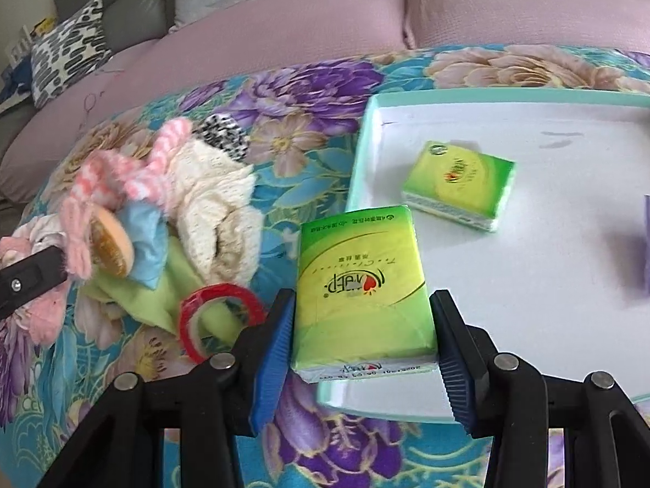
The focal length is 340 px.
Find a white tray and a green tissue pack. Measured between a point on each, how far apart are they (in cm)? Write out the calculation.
White tray: pixel (556, 290), depth ~ 17.1 cm
Green tissue pack: pixel (364, 319), depth ~ 10.4 cm
Offset in the image plane ~ 11.5 cm
Depth offset = 17.1 - 10.4 = 6.7 cm
Straight-line distance = sqrt(offset in the image plane**2 + depth offset**2) = sqrt(11.5**2 + 6.7**2) = 13.3 cm
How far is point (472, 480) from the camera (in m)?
0.121
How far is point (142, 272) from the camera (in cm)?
18.6
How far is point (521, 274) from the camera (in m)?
0.183
